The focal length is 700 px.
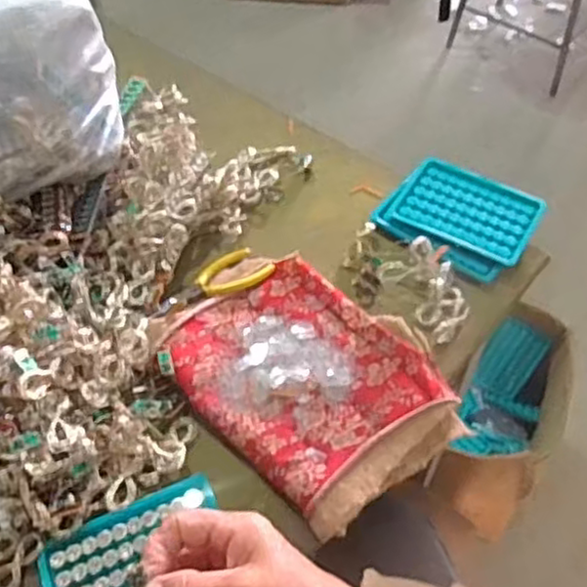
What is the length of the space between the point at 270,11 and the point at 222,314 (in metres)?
1.80

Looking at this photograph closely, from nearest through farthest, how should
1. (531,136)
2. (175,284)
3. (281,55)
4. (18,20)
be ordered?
(18,20) → (175,284) → (531,136) → (281,55)

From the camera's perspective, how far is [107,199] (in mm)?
687

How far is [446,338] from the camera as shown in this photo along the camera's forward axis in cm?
61.0

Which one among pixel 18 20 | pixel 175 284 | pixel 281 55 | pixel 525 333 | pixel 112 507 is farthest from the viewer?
pixel 281 55

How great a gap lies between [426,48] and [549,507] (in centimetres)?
140.0

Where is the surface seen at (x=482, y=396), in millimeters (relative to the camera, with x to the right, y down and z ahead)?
(324, 177, 1206)

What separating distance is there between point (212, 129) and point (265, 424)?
0.39 m

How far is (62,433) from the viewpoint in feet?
1.66

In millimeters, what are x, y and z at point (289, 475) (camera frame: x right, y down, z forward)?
(-3, 136, 525)

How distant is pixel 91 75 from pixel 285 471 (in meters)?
0.40

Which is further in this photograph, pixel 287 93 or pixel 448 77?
pixel 287 93

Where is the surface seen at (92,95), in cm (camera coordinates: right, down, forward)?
(-18.5, -18.2, 65.2)

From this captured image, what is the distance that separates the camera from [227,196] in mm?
687

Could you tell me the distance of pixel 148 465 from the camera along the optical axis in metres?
0.54

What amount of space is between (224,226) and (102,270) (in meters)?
0.12

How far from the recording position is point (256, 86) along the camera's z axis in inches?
85.93

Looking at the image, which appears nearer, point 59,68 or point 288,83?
point 59,68

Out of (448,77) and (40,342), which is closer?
(40,342)

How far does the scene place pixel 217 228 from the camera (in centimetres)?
68.8

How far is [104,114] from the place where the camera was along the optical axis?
2.226ft

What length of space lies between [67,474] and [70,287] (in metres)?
0.18

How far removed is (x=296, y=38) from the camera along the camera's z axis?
2183mm
